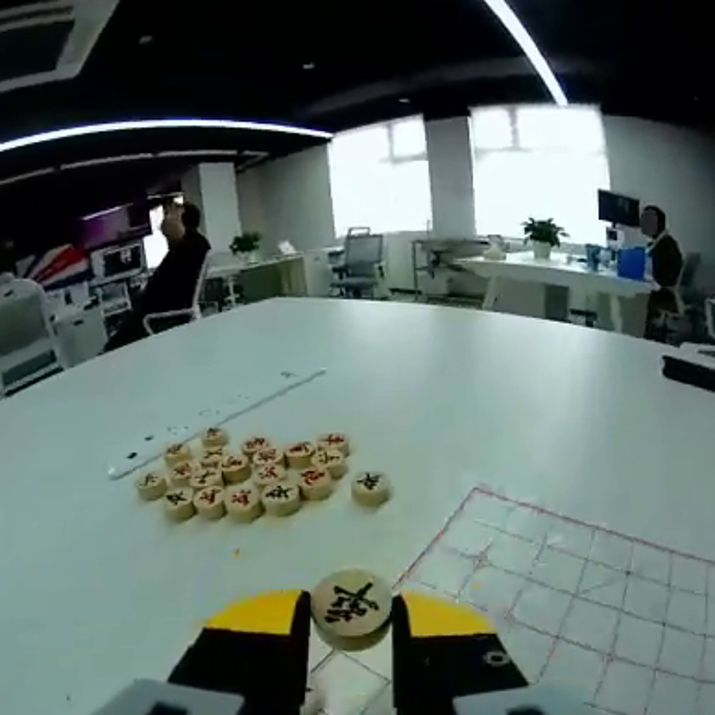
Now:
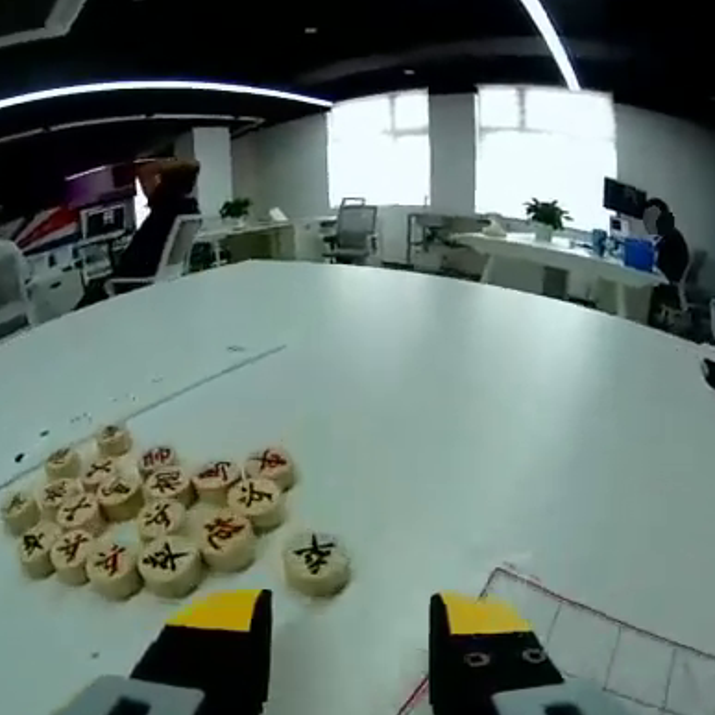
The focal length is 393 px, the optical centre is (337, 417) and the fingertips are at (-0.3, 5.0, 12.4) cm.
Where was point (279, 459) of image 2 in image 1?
[343, 438]
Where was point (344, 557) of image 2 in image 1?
[396, 503]
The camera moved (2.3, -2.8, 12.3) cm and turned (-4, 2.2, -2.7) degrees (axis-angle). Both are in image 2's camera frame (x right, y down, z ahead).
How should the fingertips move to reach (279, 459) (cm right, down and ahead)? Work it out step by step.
In image 1: (343, 438)
Lens distortion: small
Without the rotation = (343, 438) rotated by (4, -2.2, 2.7) degrees = (328, 410)
Shift in x = 328 − 279 = 49 px
Pixels from centre = 328 − 337 = -9 px
Depth = (focal length × move right − pixels from centre × move ahead) / shift = (393 × 2.3 − (-9) × 12.3) / 49 = (903.9 − (-110.7)) / 49 = 1014.6 / 49 = 20.7 cm
Right of the camera = (x − centre x) × depth / focal length = (279 − 337) × 20.7 / 393 = -3.1 cm
Down from the camera = (y − centre y) × depth / focal length = (459 − 417) × 20.7 / 393 = 2.2 cm
Offset = (right, down, depth) − fingertips = (-3.1, 2.2, 20.7) − (-0.3, 5.0, 12.4) = (-2.8, -2.8, 8.3) cm
Would closing now pinch that exact spot? no
